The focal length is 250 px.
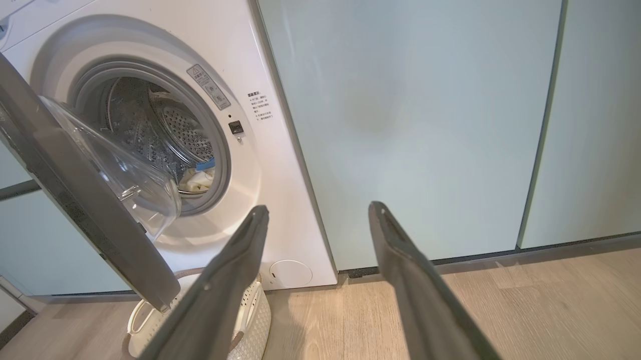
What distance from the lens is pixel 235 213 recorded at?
0.554 metres

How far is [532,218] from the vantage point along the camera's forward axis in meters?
0.500

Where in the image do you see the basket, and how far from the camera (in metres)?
(256, 320), 0.522 metres

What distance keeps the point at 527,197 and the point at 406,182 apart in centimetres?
24.9

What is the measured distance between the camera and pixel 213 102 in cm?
42.4

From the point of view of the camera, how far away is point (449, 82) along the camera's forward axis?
0.372 meters

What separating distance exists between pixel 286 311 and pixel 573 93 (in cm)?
74.3

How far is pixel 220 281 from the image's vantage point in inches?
2.65

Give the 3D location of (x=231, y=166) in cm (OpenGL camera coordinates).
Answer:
(-17.9, 2.7, -49.6)

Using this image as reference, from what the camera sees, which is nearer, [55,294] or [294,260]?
[294,260]

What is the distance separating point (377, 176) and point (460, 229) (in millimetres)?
232

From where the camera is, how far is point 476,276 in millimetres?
605

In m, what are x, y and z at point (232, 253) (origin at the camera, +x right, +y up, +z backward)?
(-0.027, -0.023, -0.077)

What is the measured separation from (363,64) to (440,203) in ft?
1.021

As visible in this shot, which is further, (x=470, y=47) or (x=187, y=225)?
(x=187, y=225)

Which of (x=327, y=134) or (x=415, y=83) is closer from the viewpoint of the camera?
(x=415, y=83)

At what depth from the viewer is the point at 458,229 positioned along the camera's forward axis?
0.525 meters

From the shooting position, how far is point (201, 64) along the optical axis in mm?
390
